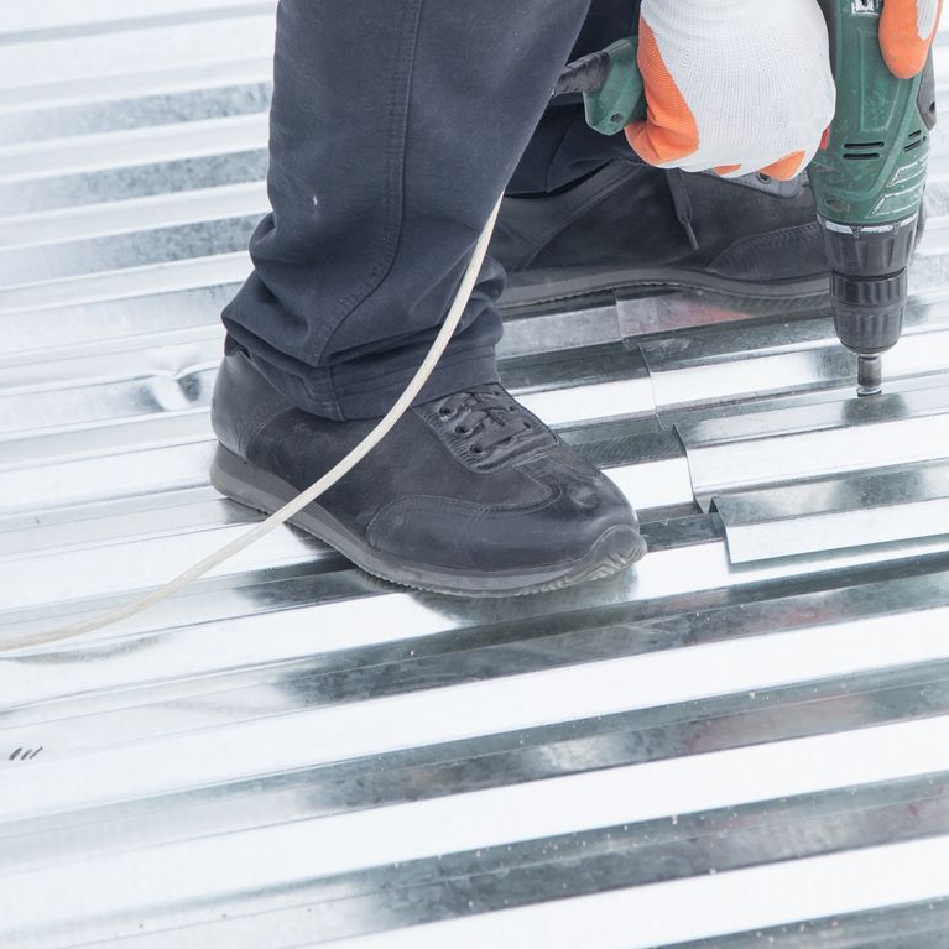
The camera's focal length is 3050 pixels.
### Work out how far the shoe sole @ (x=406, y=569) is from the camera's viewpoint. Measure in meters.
1.87 metres

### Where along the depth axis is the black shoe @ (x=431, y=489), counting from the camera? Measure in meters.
1.88 metres

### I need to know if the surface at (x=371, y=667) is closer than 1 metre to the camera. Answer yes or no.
No

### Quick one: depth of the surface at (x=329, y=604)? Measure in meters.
1.87 metres

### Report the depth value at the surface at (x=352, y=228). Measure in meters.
1.83 metres

